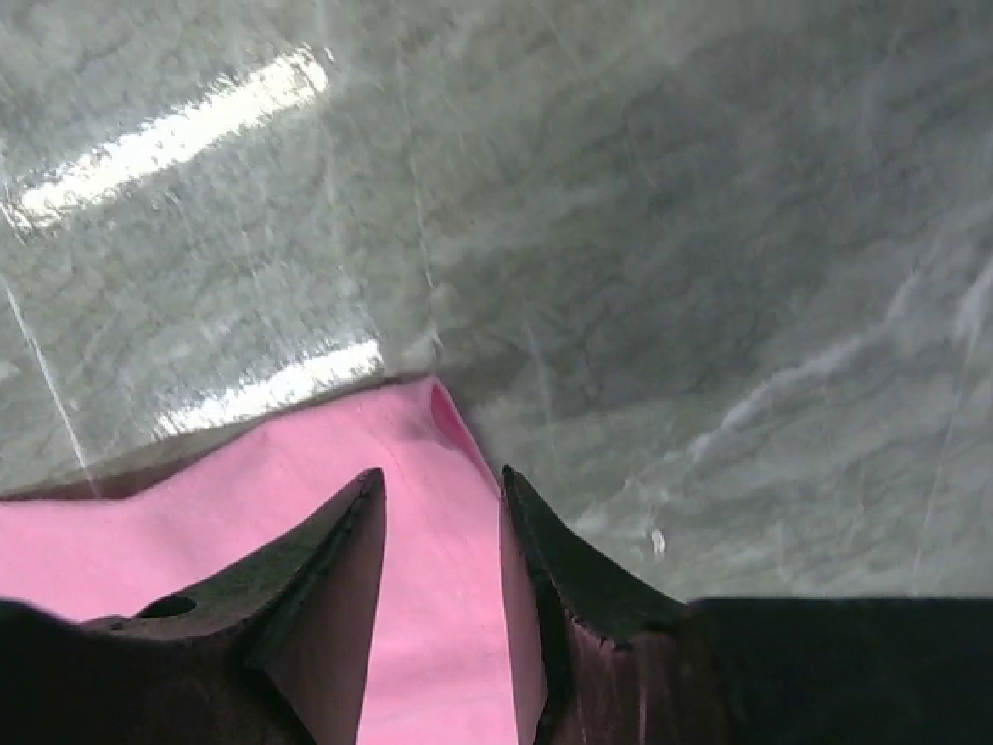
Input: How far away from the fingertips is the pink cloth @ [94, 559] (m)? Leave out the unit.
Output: 0.12
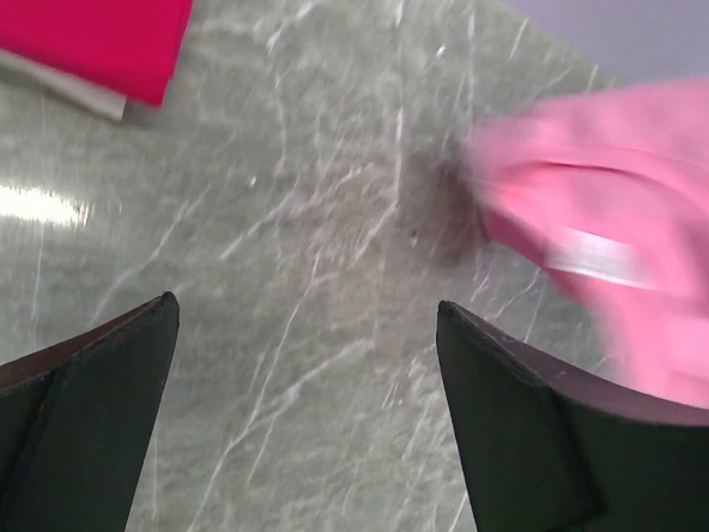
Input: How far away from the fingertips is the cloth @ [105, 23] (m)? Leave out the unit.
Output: 0.21
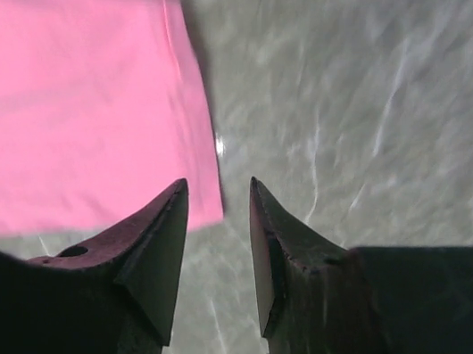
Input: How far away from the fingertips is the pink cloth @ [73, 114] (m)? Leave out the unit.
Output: 0.15
